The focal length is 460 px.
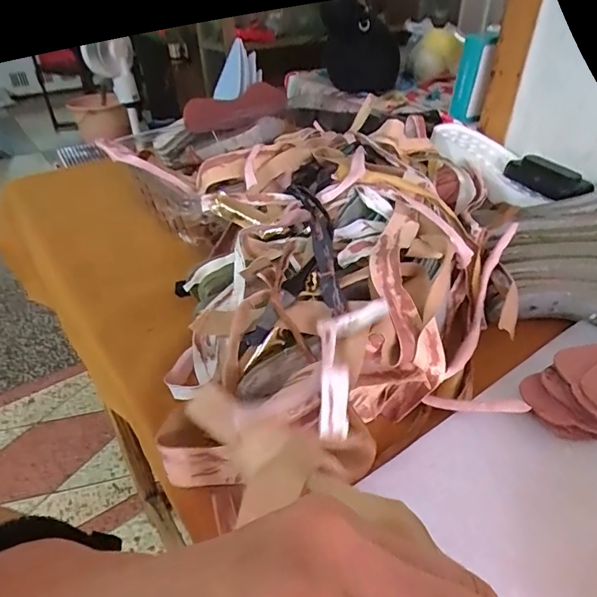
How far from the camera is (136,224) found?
0.702 meters

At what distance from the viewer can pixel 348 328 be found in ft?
1.154

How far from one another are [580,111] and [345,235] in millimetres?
390

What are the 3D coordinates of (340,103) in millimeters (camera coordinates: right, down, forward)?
(79, -370, 864)

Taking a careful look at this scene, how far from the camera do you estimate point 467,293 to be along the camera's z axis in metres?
0.456

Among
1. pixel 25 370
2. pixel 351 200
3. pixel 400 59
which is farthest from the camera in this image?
pixel 25 370

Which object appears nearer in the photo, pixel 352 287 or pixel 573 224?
pixel 352 287

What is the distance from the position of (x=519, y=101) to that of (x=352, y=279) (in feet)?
1.448

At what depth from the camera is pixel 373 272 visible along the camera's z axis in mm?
388

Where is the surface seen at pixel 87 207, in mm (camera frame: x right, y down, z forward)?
(-315, -136, 679)

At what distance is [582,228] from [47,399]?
1.490 m

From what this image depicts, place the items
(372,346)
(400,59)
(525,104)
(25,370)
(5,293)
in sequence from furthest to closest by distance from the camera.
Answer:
(5,293) → (25,370) → (400,59) → (525,104) → (372,346)

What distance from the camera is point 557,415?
13.58 inches

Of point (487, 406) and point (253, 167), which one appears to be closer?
point (487, 406)

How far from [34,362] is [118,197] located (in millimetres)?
1199

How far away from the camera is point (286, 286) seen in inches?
15.48

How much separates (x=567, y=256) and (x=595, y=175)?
21.4cm

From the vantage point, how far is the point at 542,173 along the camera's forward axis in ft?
1.882

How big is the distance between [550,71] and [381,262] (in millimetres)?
418

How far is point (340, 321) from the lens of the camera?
0.352 metres

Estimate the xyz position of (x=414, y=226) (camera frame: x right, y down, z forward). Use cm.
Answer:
(11.3, -7.0, 44.5)

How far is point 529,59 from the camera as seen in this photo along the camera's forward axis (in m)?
0.600
